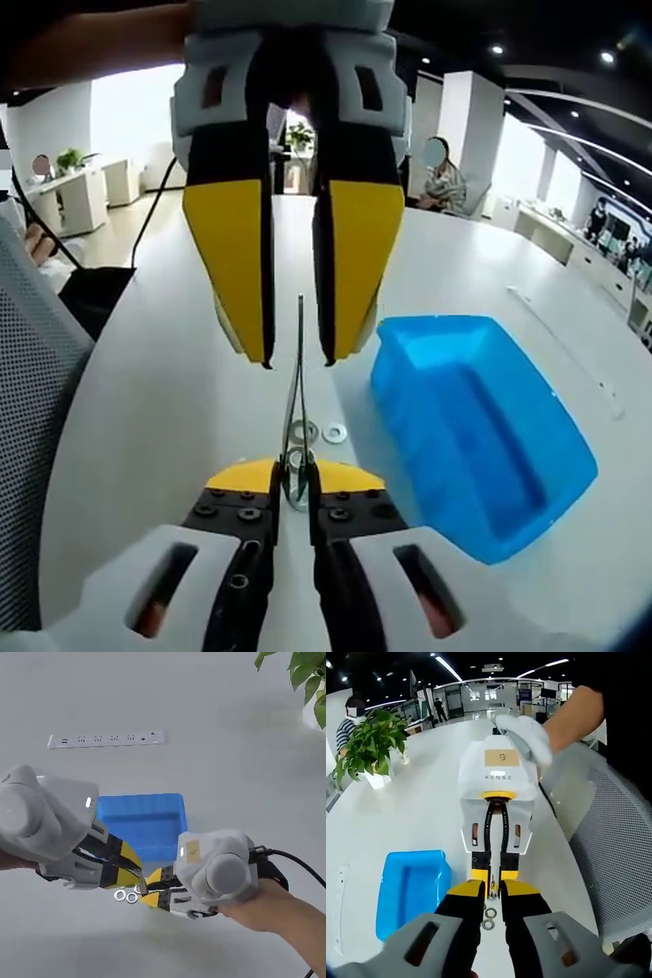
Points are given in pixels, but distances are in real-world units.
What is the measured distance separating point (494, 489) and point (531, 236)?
134.18 inches

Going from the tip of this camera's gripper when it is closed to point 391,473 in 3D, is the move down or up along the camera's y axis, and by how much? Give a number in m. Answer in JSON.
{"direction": "down", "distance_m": 0.027}

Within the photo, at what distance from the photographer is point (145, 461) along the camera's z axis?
0.443ft

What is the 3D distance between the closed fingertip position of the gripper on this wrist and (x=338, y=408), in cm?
7.4

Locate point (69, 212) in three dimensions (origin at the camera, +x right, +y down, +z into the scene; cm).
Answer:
(-274.8, -128.7, 200.9)

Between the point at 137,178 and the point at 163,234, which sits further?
the point at 137,178

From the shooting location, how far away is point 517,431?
18.2cm

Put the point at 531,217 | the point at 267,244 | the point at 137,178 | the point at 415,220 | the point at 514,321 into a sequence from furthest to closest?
the point at 137,178 → the point at 531,217 → the point at 415,220 → the point at 514,321 → the point at 267,244

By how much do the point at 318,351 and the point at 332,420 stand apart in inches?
2.72

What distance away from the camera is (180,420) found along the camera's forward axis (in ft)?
0.539

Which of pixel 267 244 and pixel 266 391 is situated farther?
pixel 266 391

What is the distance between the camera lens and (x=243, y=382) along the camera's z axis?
0.200 m

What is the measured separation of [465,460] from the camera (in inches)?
6.63

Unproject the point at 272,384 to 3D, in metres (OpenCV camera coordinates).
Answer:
(-0.039, 0.042, 0.204)

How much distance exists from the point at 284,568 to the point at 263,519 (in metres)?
0.082

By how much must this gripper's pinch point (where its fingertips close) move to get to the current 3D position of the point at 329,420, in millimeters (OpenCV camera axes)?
(11, -1, 62)

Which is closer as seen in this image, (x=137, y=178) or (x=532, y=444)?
(x=532, y=444)

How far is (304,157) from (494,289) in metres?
2.208

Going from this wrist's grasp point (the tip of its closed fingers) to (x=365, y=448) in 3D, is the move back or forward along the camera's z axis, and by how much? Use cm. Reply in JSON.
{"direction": "forward", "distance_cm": 4.9}

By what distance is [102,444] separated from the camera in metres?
0.132

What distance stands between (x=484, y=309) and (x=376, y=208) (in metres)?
0.347

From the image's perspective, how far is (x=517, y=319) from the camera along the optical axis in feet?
1.135

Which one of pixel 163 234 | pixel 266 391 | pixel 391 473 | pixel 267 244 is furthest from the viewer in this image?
pixel 163 234

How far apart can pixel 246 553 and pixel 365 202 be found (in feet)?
0.301

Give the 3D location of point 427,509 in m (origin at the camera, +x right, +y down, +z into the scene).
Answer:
(0.060, 0.103, 0.131)

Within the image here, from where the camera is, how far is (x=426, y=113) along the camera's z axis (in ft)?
10.543

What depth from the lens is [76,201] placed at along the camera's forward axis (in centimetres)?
198.0
